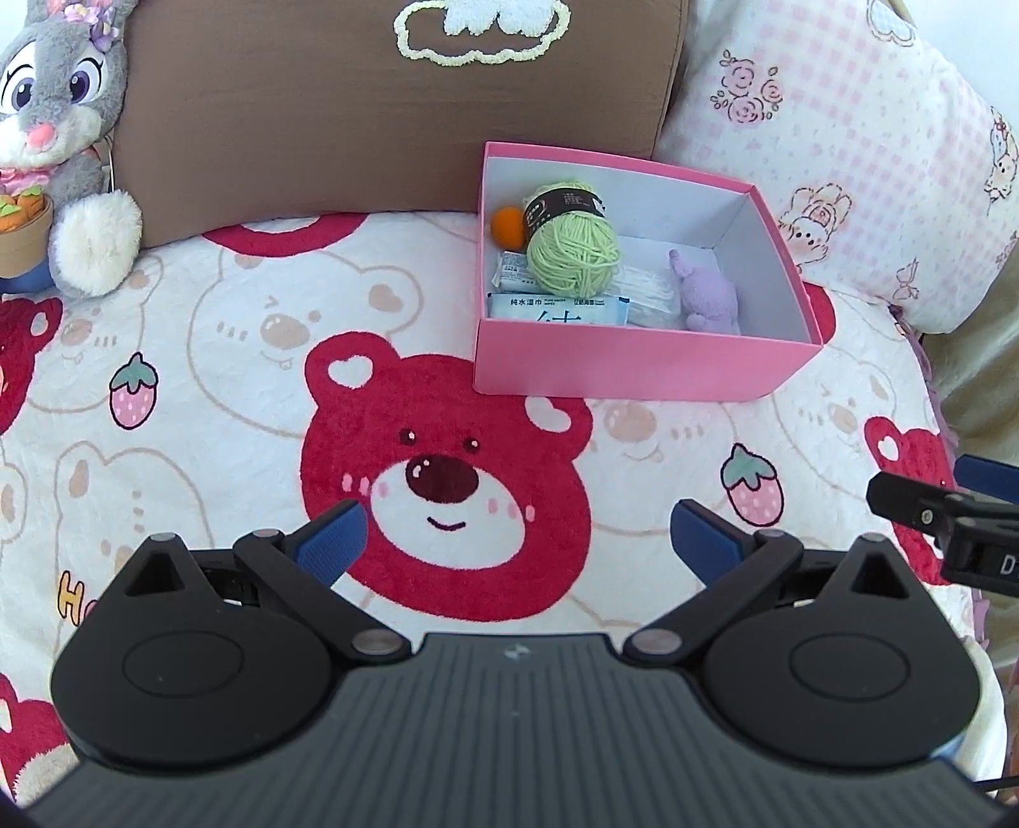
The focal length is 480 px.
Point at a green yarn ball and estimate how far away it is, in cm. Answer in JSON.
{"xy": [574, 251], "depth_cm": 36.8}
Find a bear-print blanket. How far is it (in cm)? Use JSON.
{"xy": [263, 375], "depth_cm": 37.5}
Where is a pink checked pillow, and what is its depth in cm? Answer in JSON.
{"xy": [883, 168], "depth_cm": 38.7}
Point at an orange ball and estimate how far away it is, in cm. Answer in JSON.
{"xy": [507, 222], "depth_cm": 44.8}
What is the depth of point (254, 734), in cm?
3.8
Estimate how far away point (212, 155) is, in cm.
36.6
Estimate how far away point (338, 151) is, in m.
0.395
